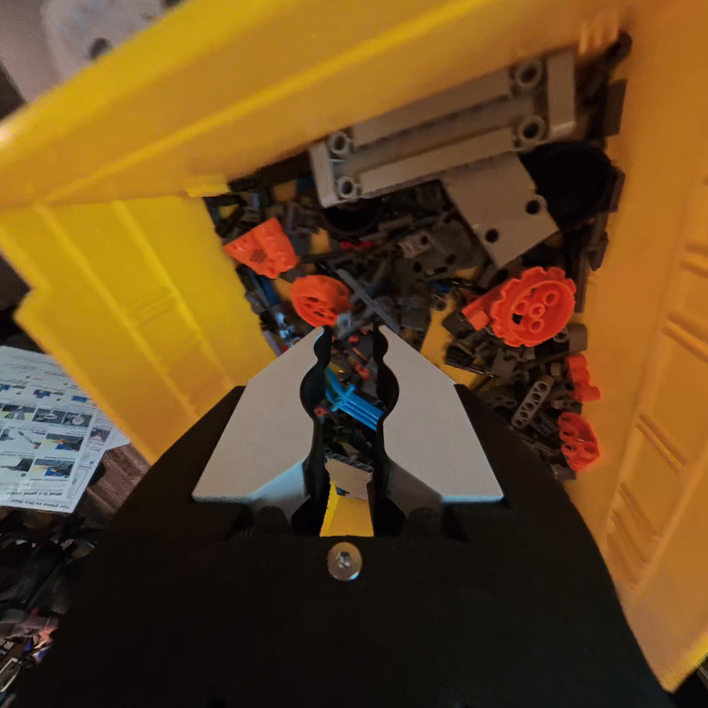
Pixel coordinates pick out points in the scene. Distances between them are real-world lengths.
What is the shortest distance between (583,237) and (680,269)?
0.131ft

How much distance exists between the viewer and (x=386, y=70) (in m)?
0.075

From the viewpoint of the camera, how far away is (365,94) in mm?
86

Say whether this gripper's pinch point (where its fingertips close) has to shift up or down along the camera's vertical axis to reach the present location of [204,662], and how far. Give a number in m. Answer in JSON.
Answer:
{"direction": "down", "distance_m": 0.056}

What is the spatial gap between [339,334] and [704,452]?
14.5cm

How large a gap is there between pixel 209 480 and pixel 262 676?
3.8 centimetres

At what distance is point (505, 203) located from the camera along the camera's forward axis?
113mm

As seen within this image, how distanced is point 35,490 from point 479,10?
1.243m

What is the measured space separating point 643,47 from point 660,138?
1.13 inches

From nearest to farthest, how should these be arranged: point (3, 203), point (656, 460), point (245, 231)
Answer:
point (3, 203)
point (656, 460)
point (245, 231)

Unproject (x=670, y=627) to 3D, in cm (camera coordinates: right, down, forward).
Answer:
(13.9, 12.0, 13.1)

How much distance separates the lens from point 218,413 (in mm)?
85

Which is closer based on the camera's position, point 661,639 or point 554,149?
point 554,149

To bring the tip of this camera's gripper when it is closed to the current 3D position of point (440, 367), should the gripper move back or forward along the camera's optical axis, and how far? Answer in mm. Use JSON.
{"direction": "forward", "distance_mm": 36}

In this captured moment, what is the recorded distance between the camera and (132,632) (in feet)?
0.140

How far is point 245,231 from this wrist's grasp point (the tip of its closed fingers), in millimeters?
80

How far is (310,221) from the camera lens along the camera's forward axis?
0.486 ft

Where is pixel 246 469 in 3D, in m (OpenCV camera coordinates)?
(-0.025, 0.027, 0.069)

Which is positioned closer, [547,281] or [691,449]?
[691,449]

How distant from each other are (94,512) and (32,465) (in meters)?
2.271

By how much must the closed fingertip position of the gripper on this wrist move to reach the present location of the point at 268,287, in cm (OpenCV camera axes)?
(-5.1, -2.6, 2.7)

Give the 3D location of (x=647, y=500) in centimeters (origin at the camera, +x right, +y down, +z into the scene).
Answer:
(12.8, 6.4, 12.9)

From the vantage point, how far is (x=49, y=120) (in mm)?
60

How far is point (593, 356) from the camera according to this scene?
151 mm

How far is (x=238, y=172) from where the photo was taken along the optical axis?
0.136 meters

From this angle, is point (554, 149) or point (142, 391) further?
point (142, 391)

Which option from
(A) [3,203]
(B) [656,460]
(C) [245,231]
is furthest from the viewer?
(C) [245,231]
